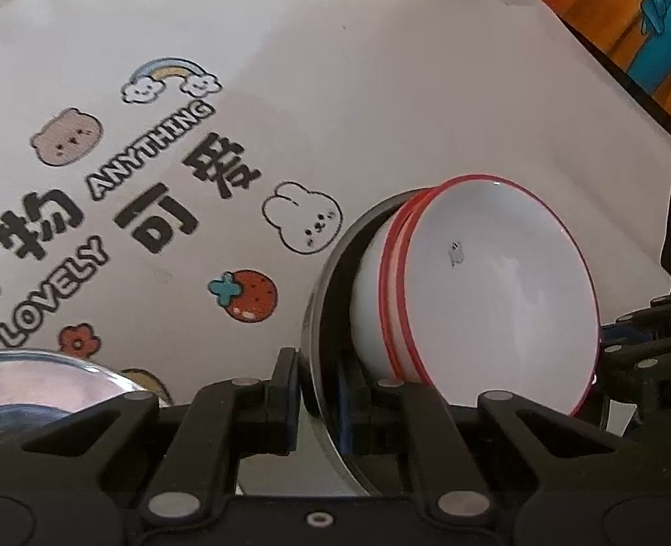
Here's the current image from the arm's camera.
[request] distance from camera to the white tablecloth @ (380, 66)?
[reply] about 32.6 centimetres
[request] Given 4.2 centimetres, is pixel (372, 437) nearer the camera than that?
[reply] no
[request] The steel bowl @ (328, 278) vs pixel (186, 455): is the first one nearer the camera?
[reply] no
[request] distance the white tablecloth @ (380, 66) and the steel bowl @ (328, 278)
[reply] about 23.5 centimetres
